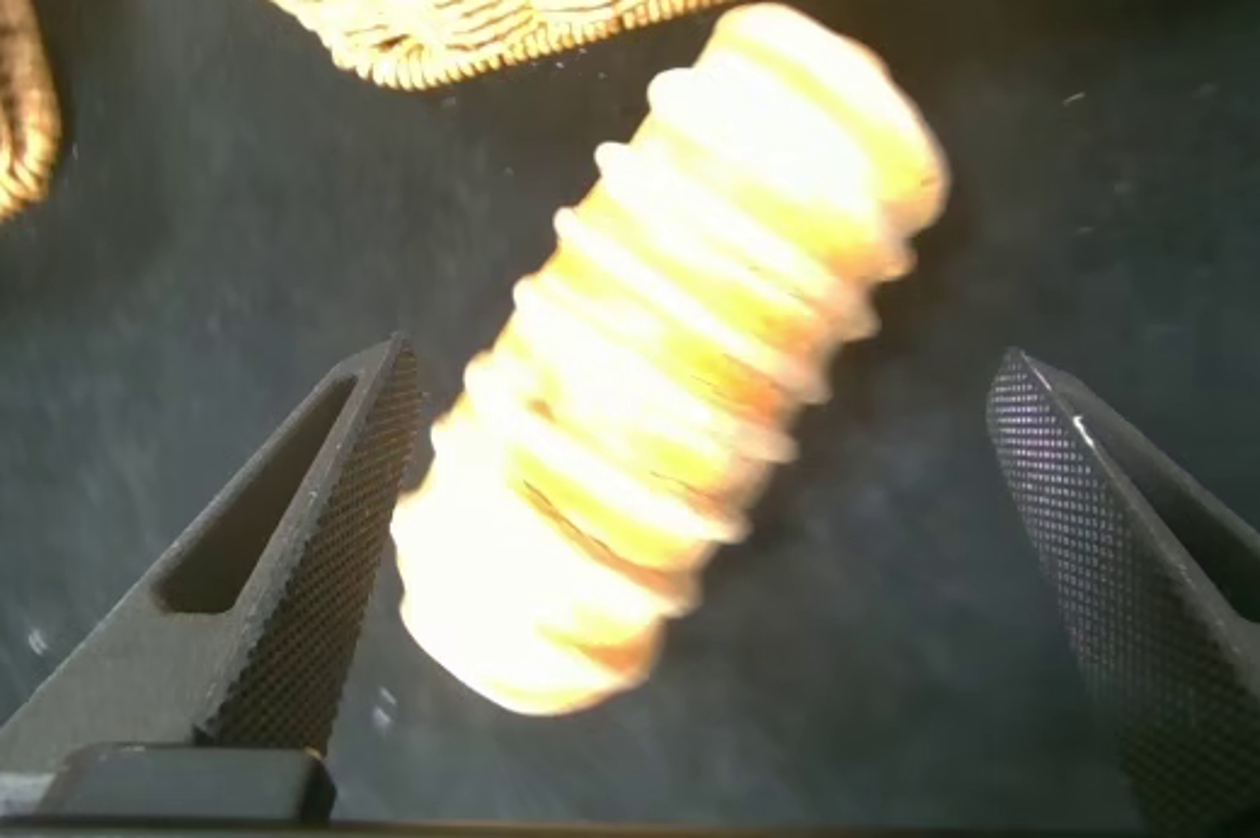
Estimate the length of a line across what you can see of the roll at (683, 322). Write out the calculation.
Actual size: about 14.1 cm
Edge pixels: (460, 679), (858, 45)
Apparent size = sqrt((858 - 460)^2 + (679 - 45)^2) = 749 px
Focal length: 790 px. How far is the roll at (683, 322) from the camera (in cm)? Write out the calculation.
Distance from the camera = focal length * actual size / apparent size = 790 * 14.1 / 749 = 14.9 cm
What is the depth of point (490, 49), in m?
0.16
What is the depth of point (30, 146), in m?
0.18
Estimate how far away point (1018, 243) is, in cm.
15.8
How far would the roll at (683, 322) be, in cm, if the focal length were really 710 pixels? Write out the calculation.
Distance from the camera = focal length * actual size / apparent size = 710 * 14.1 / 749 = 13.4 cm
